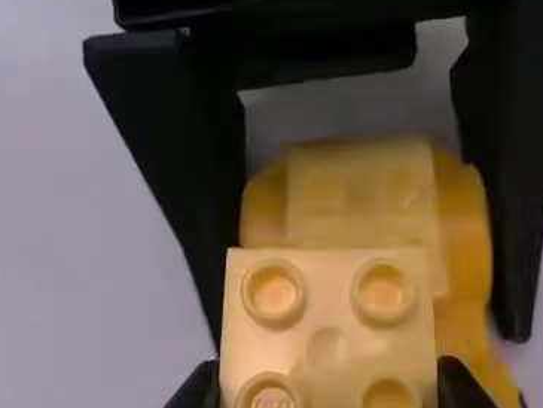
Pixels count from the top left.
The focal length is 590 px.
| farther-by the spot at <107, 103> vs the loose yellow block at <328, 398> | 3.0cm |
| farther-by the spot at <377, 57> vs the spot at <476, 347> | 3.8cm |
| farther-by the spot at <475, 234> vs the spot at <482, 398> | 4.2cm |
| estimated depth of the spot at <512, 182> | 11.4cm |
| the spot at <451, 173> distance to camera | 12.3cm |
